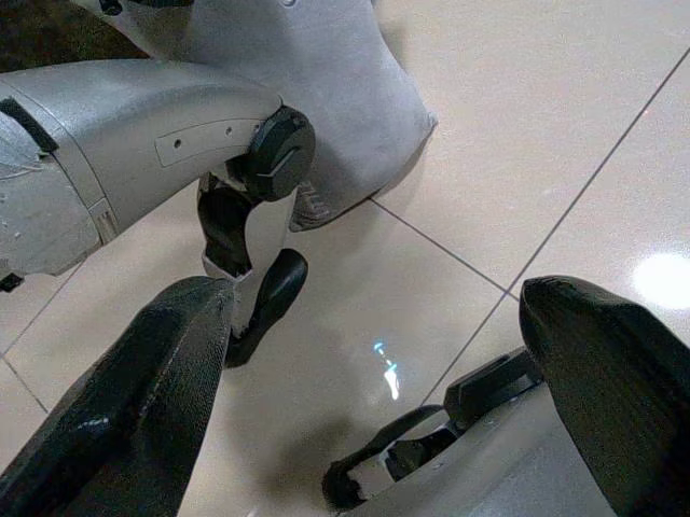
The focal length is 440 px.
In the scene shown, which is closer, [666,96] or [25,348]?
[666,96]

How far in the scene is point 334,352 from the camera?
2.044 feet

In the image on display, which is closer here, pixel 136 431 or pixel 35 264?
pixel 136 431

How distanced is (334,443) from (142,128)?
0.491m

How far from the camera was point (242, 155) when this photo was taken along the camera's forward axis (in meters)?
0.353

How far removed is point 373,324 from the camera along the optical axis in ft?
2.038

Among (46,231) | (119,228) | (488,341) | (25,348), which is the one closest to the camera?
(46,231)

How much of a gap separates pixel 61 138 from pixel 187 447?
7.06 inches

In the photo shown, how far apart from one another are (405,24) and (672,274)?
0.538m

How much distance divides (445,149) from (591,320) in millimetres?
614

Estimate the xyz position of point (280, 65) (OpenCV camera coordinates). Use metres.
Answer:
(-0.061, -0.179, 0.416)

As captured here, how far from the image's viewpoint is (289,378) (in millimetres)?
630

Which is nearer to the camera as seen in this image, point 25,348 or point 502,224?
point 502,224

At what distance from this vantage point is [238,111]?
0.317m

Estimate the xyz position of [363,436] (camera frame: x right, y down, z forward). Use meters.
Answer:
(0.026, 0.245, 0.585)

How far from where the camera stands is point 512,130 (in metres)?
0.644

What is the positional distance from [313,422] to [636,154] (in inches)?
22.79

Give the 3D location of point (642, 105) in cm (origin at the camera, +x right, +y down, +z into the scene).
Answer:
(41.8, -20.9, 61.4)

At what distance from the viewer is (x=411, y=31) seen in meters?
0.715

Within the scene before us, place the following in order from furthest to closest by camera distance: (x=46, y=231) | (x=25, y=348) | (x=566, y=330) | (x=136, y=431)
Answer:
(x=25, y=348) → (x=46, y=231) → (x=566, y=330) → (x=136, y=431)

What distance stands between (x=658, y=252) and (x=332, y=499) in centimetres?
51.5

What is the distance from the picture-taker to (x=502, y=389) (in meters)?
0.257

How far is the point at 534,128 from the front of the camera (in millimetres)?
638
